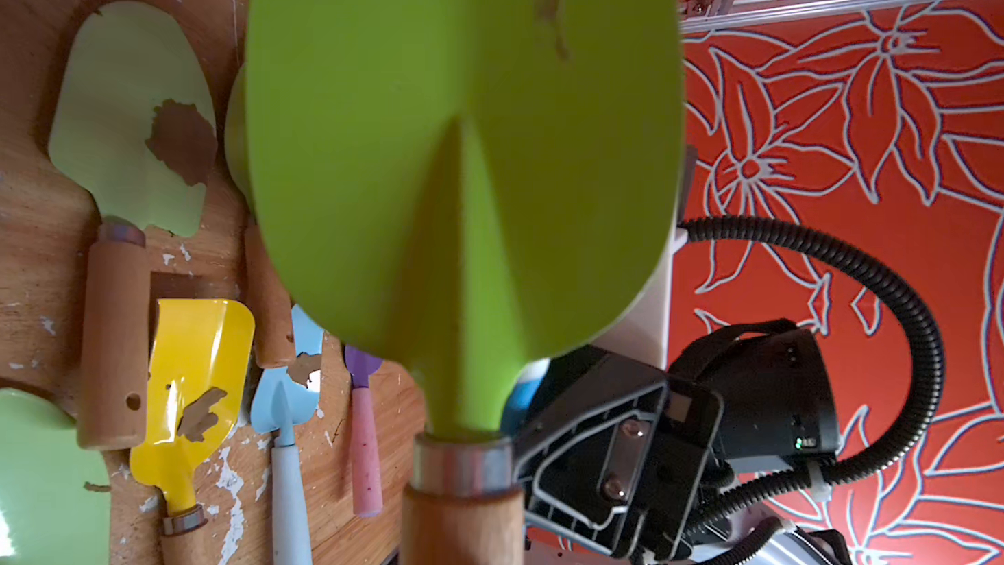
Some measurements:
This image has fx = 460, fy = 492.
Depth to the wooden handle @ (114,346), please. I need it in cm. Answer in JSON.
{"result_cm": 18.4}
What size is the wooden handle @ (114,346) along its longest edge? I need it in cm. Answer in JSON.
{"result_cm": 8.0}
